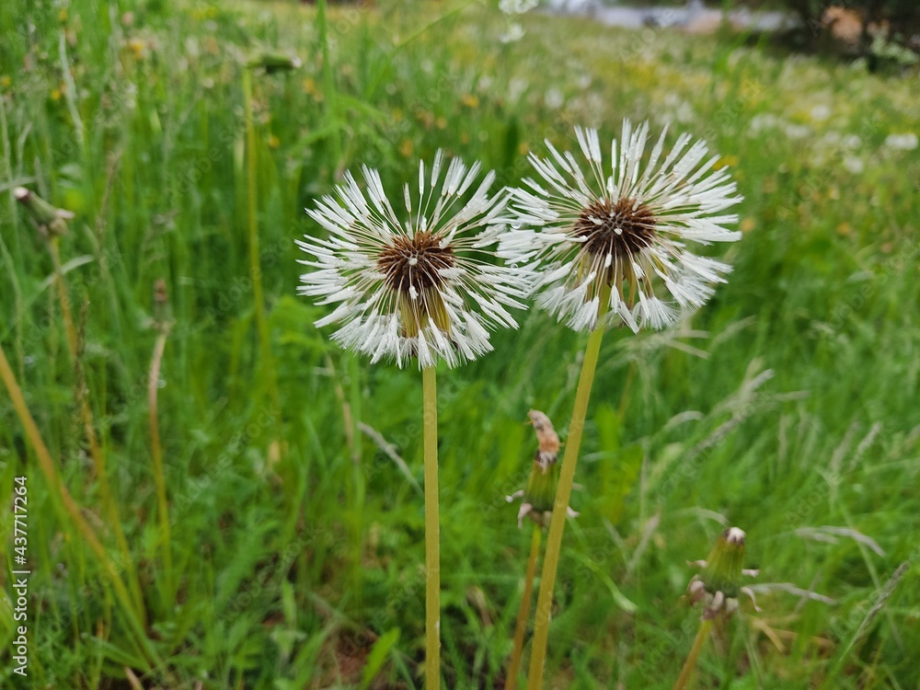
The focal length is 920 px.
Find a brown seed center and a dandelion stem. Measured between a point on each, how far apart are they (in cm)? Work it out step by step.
Brown seed center: at (616, 227), depth ≈ 18.8 cm
Dandelion stem: at (254, 236), depth ≈ 30.5 cm
Gap in the image plane ≈ 10.0 cm
Depth gap = 30.5 − 18.8 = 11.7 cm
Total distance = √(gap in the image plane² + depth gap²) = √(10.0² + 11.7²) = 15.4 cm
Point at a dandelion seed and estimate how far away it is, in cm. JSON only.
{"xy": [625, 229], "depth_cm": 19.0}
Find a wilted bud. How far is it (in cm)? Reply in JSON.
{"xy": [541, 474], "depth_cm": 21.0}
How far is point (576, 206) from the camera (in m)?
0.194
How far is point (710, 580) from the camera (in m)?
0.209
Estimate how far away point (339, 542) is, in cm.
30.9
